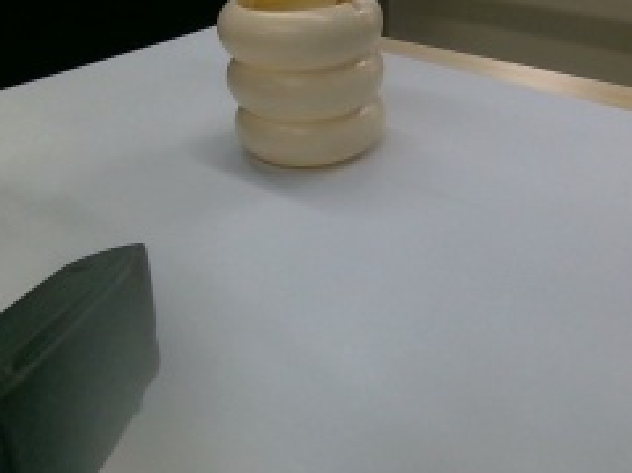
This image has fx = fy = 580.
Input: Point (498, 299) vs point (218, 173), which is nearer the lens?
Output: point (498, 299)
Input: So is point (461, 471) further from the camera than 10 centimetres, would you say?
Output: yes
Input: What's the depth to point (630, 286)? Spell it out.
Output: twenty-five centimetres
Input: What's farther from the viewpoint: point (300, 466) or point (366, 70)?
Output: point (366, 70)
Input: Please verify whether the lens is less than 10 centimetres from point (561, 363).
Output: no
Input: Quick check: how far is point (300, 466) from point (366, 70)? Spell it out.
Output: twenty-four centimetres
